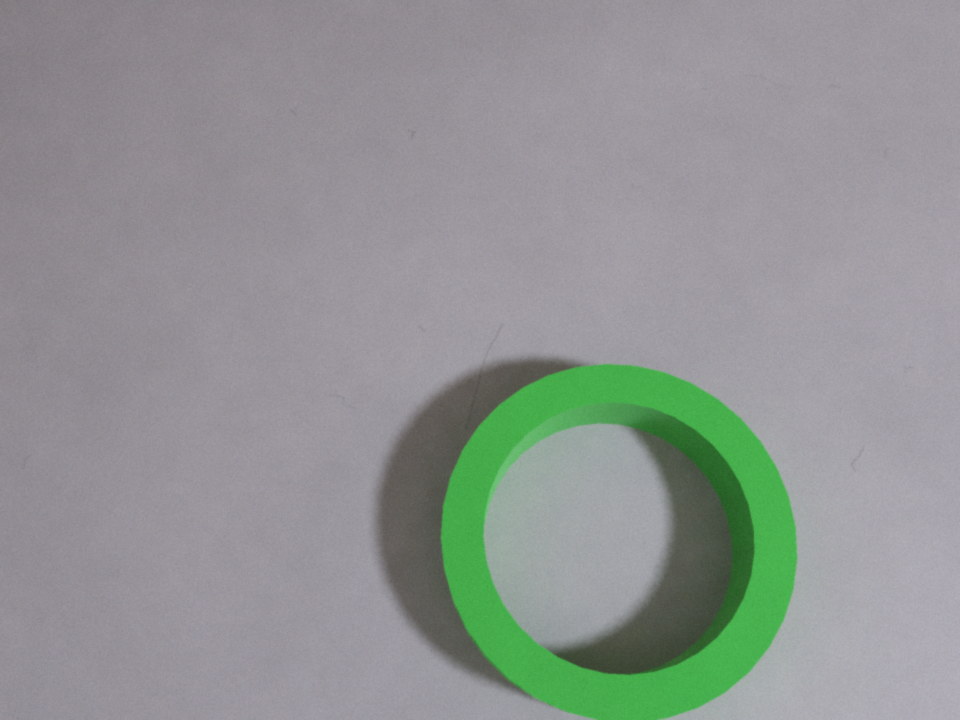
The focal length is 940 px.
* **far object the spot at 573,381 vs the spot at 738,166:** spot at 738,166
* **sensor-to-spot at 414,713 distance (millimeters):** 270
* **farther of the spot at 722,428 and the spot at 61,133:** spot at 61,133
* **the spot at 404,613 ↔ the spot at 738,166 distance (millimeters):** 189
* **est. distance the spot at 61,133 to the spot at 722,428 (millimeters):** 248
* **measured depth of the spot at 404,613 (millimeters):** 279
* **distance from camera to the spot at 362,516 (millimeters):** 288
